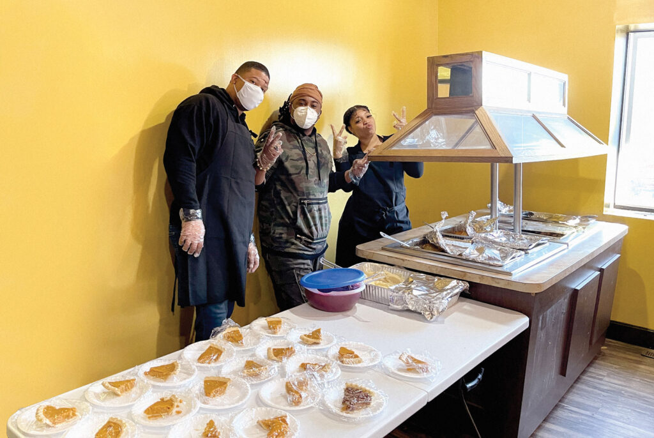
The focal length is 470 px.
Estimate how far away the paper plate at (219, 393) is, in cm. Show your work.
Edges: (195, 392), (250, 392)
Actual size: about 14.0 cm
Size in pixels = 250 - 195 = 55 px
Depth = focal length * actual size / size in pixels = 470 * 14.0 / 55 = 119.6 cm
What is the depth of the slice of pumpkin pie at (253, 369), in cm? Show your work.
Edges: (241, 370), (267, 370)
Actual size: about 7.1 cm
Size in pixels = 267 - 241 = 26 px
Depth = focal length * actual size / size in pixels = 470 * 7.1 / 26 = 128.3 cm
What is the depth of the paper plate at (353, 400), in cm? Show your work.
Edges: (322, 397), (386, 404)
Actual size: about 16.1 cm
Size in pixels = sqrt((386 - 322)^2 + (404 - 397)^2) = 64 px
Depth = focal length * actual size / size in pixels = 470 * 16.1 / 64 = 118.2 cm
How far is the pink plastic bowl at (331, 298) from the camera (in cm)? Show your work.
Edges: (304, 293), (364, 289)
Actual size: about 22.4 cm
Size in pixels = sqrt((364 - 304)^2 + (293 - 289)^2) = 60 px
Depth = focal length * actual size / size in pixels = 470 * 22.4 / 60 = 175.5 cm
